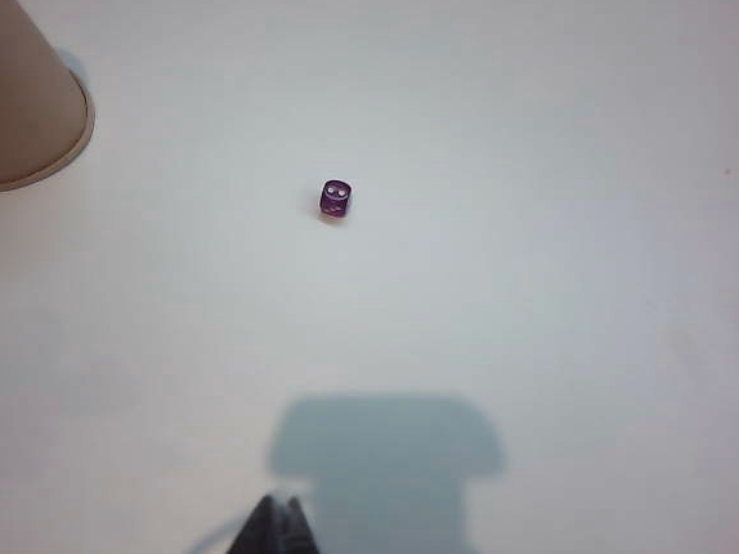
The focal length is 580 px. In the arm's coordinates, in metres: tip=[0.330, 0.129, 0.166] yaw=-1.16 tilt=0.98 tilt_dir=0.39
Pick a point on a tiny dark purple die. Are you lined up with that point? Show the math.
Tiny dark purple die: at (336, 197)
Spot straight below the gripper: (300, 522)
Error right in the image ≈ 0.009 m
Error up in the image ≈ 0.129 m
Image right, in the arm's axes = (cos(yaw), sin(yaw)) = (cos(-1.16), sin(-1.16)) = (0.399, -0.917)
Image up, in the arm's axes = (-sin(yaw), cos(yaw)) = (0.917, 0.399)
Move = error right · image right + error up · image up = 0.009 · (0.399, -0.917) + 0.129 · (0.917, 0.399) = (0.122, 0.043) m
Goal = tip + move = (0.330, 0.129) + (0.122, 0.043) = (0.452, 0.172) m
Distance to move = √(0.122² + 0.043²) = 0.129 m
Lined up (within 0.02 m)? 0.129 ≥ 0.02, so no
